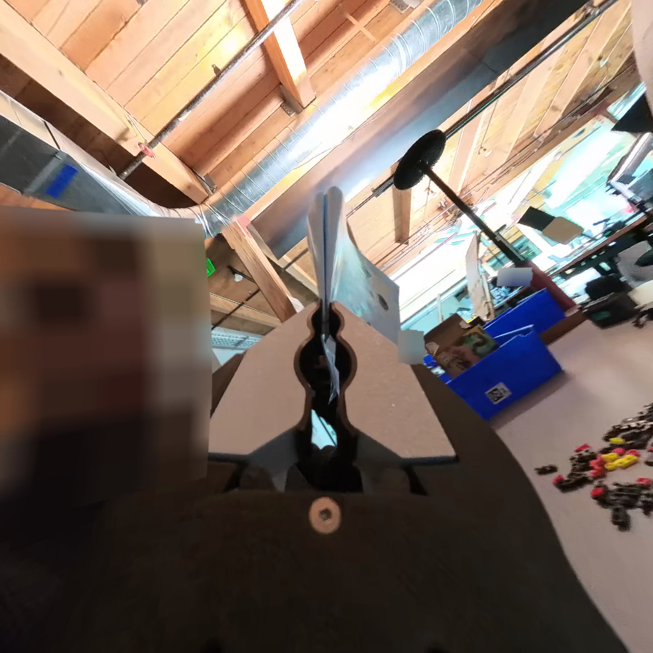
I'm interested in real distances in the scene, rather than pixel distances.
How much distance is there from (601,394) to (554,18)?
3584mm

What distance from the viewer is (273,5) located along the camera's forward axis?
169.8 cm

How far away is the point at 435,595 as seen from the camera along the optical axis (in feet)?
0.14

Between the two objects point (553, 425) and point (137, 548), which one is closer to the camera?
point (137, 548)

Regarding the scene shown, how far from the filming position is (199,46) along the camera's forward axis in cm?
193.6

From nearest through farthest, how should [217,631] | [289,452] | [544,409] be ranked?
[217,631] → [289,452] → [544,409]

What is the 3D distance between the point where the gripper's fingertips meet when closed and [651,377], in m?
0.47

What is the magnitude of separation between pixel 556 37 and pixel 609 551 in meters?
6.16

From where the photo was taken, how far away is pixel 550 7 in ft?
7.49

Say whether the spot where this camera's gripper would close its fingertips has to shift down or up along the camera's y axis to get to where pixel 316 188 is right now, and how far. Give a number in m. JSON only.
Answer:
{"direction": "up", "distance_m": 1.331}

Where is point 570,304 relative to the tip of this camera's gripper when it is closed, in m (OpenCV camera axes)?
(0.802, -0.058, 0.749)

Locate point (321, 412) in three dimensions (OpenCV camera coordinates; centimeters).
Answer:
(-0.8, 13.9, 44.4)

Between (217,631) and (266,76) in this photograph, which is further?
(266,76)

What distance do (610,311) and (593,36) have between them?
715.9cm

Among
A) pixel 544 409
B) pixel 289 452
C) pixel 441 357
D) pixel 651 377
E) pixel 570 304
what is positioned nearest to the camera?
pixel 289 452

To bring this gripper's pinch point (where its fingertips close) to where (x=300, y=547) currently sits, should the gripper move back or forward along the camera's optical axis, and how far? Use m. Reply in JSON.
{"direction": "back", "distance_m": 0.107}

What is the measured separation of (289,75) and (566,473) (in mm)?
2785

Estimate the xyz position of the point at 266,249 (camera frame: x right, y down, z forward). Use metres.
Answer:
(-0.731, -0.948, 3.357)

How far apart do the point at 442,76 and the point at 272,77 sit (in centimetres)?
151.0

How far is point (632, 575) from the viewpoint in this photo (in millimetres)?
176

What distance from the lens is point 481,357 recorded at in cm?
68.7

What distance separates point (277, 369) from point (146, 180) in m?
3.06

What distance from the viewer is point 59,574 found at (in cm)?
19.2

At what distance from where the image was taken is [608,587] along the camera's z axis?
7.02 inches

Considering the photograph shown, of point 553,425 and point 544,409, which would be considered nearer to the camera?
point 553,425

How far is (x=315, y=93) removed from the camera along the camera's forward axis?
2.53m

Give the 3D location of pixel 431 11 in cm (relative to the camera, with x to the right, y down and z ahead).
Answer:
(73.0, -219.8, 191.1)
